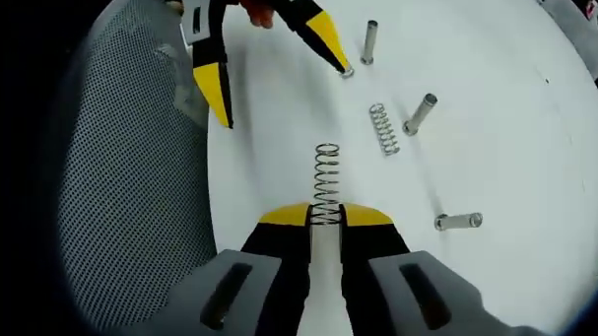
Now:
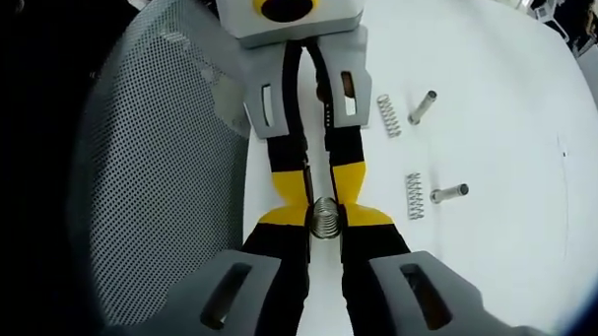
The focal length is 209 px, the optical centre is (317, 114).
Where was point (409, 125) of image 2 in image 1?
[363, 66]
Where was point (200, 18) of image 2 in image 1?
[157, 11]
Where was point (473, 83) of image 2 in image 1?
[425, 24]
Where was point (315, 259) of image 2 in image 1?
hidden
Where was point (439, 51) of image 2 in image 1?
[385, 4]
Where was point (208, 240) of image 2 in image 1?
[181, 220]
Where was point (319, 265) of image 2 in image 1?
hidden
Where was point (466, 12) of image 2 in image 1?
out of view
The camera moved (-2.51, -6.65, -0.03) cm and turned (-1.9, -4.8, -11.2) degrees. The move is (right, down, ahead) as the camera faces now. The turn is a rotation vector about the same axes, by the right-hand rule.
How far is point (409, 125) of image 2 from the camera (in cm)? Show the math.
Match in image 1: (363, 66)
Lens distortion: too large to triangulate
Depth ≈ 24.0 cm
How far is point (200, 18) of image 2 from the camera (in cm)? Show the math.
Match in image 1: (157, 11)
Lens distortion: too large to triangulate
Depth ≈ 20.4 cm
